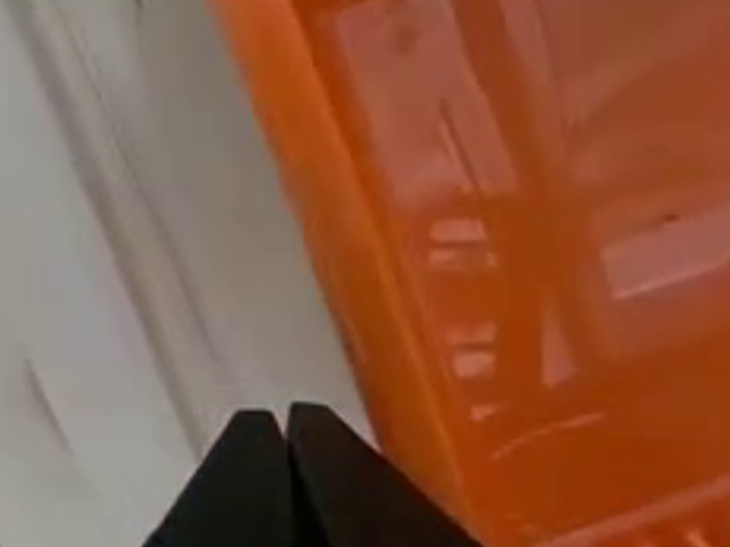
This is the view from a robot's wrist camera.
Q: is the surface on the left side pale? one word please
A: yes
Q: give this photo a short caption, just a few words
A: gripper over a shiny orange container
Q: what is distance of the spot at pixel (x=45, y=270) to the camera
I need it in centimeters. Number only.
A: 19.9
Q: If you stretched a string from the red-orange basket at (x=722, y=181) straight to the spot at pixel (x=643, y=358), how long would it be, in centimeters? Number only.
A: 3.6
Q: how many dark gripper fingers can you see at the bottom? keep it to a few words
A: two fingers
